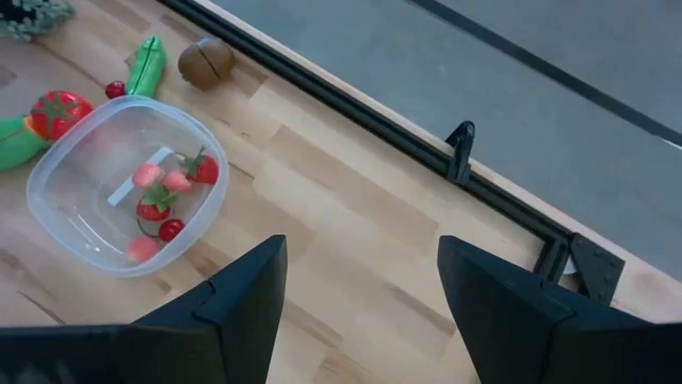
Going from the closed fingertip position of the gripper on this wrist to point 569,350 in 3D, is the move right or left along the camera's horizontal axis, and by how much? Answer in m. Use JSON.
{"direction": "right", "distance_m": 0.027}

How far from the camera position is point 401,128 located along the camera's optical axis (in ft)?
1.369

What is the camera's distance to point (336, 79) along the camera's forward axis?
1.453 feet

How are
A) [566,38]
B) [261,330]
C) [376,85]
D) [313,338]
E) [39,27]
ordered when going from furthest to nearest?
[566,38] > [376,85] > [39,27] > [313,338] > [261,330]

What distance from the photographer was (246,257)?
3.44 inches

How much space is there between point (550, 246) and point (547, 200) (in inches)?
41.48

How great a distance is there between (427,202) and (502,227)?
91 millimetres

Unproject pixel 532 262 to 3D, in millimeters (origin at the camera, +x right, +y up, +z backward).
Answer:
(219, -80, -392)

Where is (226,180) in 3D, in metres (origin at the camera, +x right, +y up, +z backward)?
(-0.118, 0.012, -0.360)

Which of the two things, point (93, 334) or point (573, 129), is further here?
point (573, 129)

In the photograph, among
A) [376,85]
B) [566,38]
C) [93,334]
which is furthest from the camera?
[566,38]

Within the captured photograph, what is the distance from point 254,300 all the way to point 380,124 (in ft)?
1.209

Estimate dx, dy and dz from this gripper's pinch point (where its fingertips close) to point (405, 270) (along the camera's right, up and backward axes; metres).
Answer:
(0.062, -0.067, -0.272)

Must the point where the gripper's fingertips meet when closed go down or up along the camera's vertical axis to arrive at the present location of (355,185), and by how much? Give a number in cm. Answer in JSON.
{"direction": "up", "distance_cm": 2.7}

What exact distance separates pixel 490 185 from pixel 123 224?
410 mm

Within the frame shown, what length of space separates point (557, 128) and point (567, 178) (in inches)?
8.56

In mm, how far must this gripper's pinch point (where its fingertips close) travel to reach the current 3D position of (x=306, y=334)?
281

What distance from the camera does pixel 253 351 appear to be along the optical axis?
0.240 ft

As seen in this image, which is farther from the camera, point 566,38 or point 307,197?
point 566,38

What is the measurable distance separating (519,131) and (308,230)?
1.272 m

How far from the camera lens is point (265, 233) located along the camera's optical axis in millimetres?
384

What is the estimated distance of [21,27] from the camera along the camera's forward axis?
1.364 ft

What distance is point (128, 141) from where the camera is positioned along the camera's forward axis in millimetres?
400

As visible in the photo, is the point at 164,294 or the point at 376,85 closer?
the point at 164,294

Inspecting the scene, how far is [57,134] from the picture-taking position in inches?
14.37

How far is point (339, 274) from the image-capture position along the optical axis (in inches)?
14.79

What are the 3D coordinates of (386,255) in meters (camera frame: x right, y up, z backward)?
(0.052, -0.070, -0.385)
